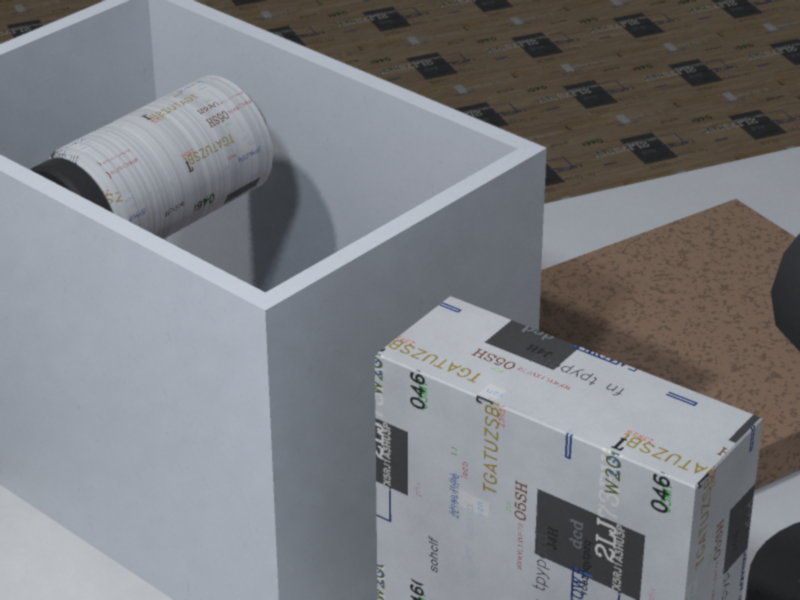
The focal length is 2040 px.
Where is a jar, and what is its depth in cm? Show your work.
Location: (170, 157)
Edge pixels: (131, 112), (188, 224)
Apparent span = √((188 − 131)² + (224 − 112)²) = 126 px
Real span ≈ 6.6 cm
Distance from the camera = focal length × real span / apparent span = 2040 × 6.6 / 126 = 106.9 cm
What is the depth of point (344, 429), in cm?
99.0
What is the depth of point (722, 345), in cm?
121.7
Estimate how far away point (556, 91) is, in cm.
353.8
